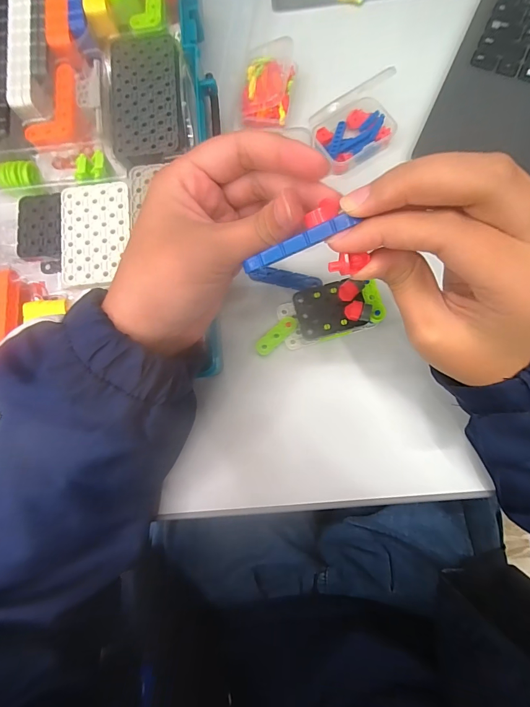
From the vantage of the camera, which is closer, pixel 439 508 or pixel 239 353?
pixel 239 353

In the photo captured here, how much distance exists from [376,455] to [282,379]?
0.299 feet

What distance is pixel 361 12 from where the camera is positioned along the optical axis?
0.33m

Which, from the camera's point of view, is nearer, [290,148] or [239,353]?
[290,148]

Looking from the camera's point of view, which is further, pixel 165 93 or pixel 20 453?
pixel 165 93

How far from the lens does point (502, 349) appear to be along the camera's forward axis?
153 mm

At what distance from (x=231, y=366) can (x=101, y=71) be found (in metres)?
0.25

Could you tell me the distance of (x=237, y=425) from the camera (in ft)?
0.88

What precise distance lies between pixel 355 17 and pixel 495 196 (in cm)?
34.2

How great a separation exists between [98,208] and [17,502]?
20.0 cm

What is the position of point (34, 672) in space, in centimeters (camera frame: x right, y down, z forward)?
(-11.9, 16.5, 18.2)

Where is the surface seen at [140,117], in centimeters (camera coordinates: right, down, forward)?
(-9.4, -17.9, 26.5)

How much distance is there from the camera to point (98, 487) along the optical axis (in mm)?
203

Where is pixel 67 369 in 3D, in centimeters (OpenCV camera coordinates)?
(-9.7, 0.8, 17.2)

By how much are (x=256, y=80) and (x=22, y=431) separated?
0.33 m

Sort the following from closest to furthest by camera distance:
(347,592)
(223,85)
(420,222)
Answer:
(420,222), (223,85), (347,592)

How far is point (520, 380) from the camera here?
6.58 inches

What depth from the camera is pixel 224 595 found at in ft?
1.19

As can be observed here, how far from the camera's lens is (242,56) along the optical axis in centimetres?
31.5

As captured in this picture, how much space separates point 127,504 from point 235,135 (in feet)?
0.71

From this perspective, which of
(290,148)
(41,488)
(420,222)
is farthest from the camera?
(41,488)

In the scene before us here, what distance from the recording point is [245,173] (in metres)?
0.18

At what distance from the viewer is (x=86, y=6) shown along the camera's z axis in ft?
0.92
